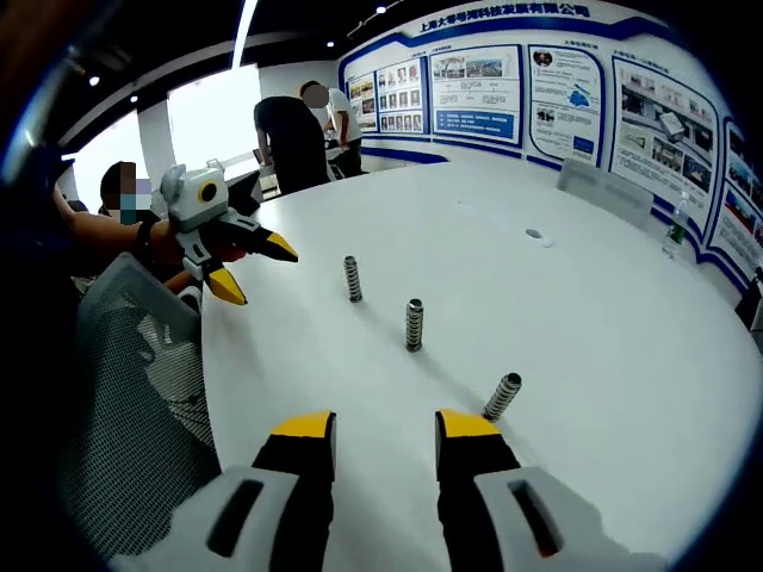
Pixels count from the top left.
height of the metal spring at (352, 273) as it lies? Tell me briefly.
I'd say 5.5 centimetres.
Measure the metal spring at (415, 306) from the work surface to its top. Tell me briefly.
It stands 5.6 centimetres high.
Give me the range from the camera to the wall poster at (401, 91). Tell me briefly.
Close to 246.3 centimetres.
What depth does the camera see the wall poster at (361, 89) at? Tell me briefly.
Somewhere near 302.6 centimetres.
